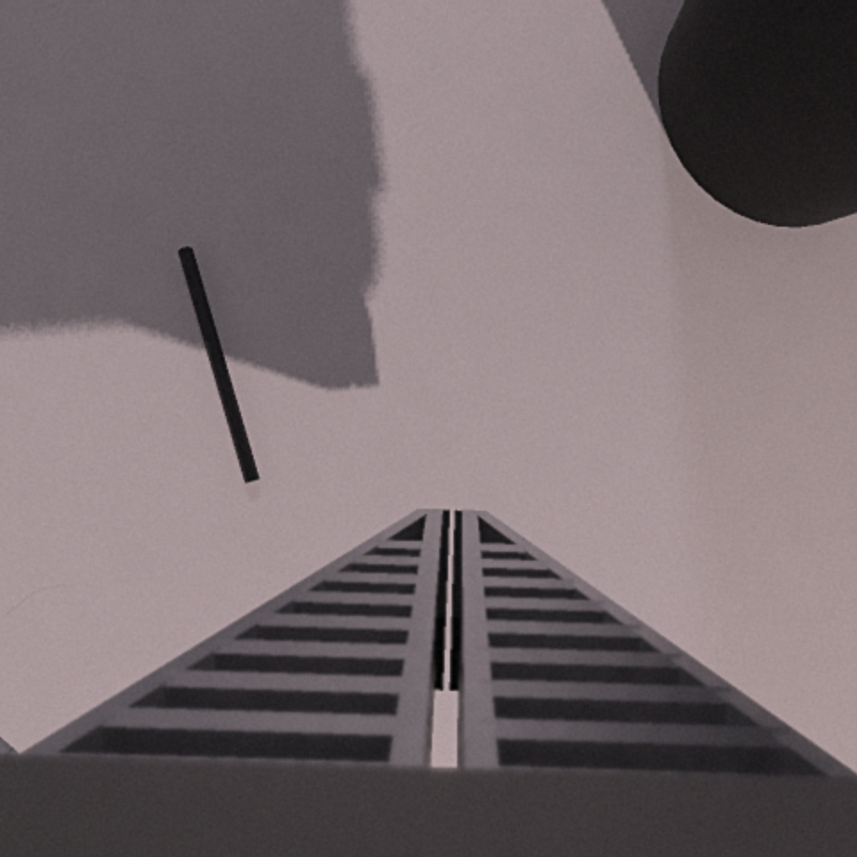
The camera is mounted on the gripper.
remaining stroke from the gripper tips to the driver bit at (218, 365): 0.041m
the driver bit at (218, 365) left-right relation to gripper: left
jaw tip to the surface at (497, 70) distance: 0.112m
